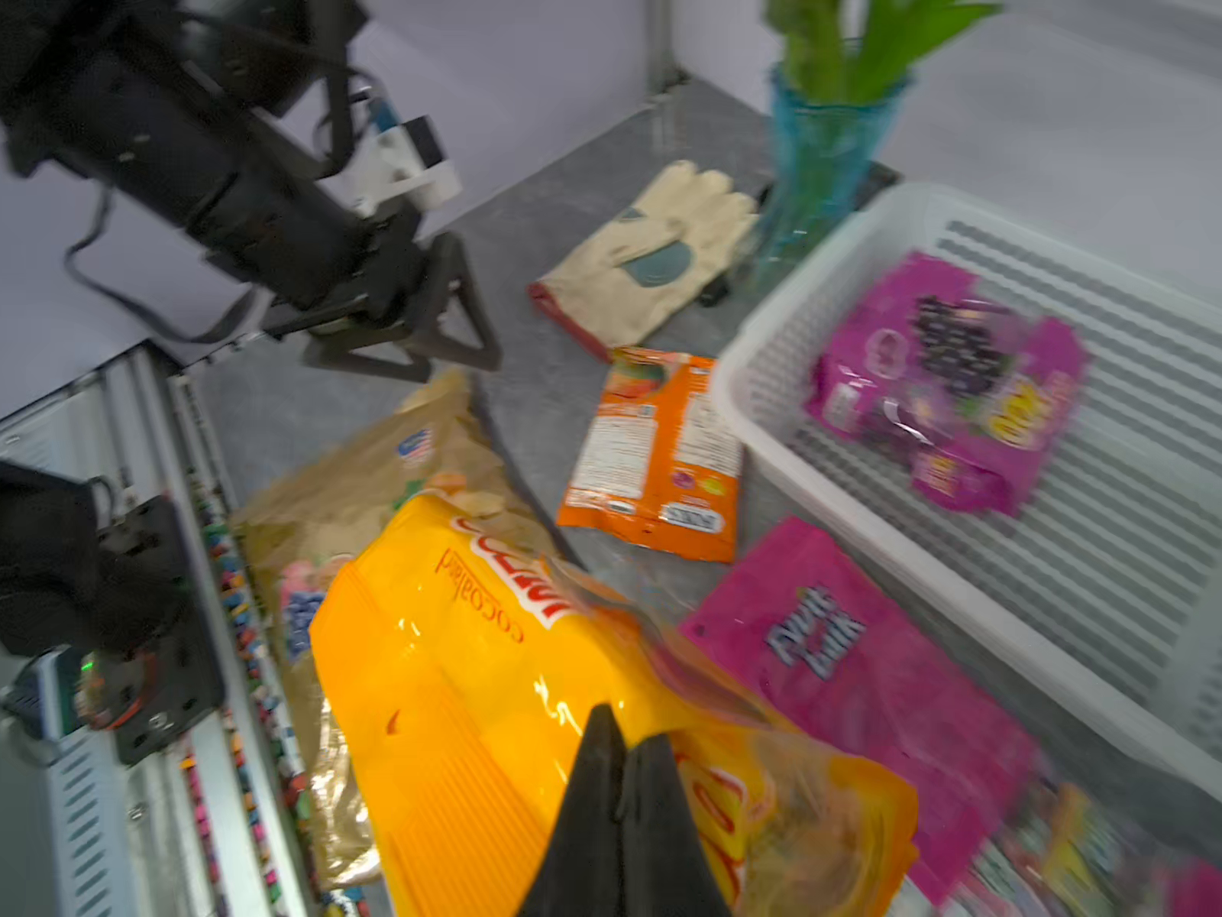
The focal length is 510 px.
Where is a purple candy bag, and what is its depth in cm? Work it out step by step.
Location: (951, 383)
Opposite edges: (905, 463), (990, 303)
Size in pixels = √((990 − 905)² + (463 − 303)²) = 181 px
Actual size ≈ 12.5 cm
Distance from the camera = focal length × actual size ÷ size in pixels = 510 × 12.5 ÷ 181 = 35.2 cm
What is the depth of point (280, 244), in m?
0.230
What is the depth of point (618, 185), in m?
0.605
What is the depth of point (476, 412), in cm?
46.9
